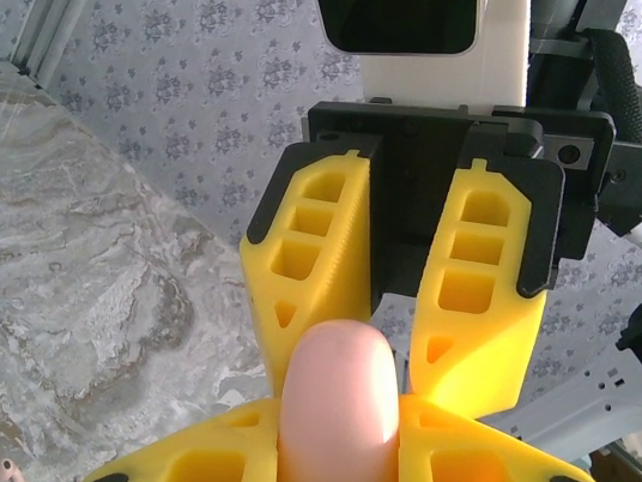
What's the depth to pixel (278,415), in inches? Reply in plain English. Seen from the camera, pixel (278,415) lies at a depth of 3.1 inches.
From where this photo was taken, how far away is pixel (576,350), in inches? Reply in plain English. Seen from the camera, pixel (576,350) lies at a depth of 28.7 inches.
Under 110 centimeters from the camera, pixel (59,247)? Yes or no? yes
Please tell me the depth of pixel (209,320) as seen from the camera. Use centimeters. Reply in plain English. The estimated depth of pixel (209,320) from the camera is 57.8 centimeters.
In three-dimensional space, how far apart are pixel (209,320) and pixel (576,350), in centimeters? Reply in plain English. The straight-line distance between pixel (209,320) and pixel (576,350) is 56.5 centimeters.
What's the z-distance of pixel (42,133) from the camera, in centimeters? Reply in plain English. The depth of pixel (42,133) is 60.1 centimeters.
